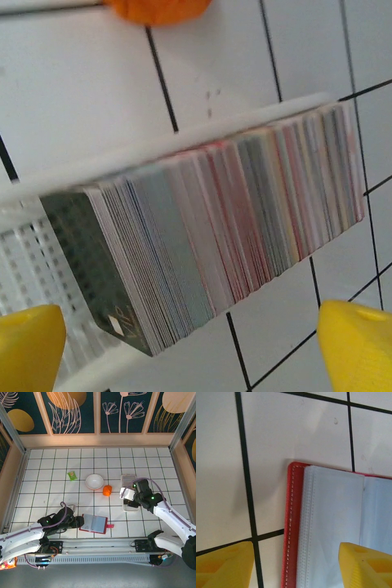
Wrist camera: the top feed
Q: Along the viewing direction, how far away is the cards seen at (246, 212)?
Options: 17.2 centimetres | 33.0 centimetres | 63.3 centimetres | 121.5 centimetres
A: 17.2 centimetres
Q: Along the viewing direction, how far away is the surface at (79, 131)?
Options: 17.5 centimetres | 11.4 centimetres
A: 17.5 centimetres
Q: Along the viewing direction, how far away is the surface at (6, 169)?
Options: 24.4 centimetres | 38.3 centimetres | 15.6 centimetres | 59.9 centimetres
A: 15.6 centimetres
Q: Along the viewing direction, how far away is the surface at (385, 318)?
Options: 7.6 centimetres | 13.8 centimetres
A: 7.6 centimetres
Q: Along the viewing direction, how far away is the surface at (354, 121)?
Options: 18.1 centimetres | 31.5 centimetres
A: 31.5 centimetres
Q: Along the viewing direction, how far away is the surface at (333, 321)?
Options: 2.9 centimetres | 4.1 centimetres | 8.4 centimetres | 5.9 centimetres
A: 8.4 centimetres
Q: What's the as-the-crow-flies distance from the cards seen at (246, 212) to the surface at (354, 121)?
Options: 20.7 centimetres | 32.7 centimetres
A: 20.7 centimetres
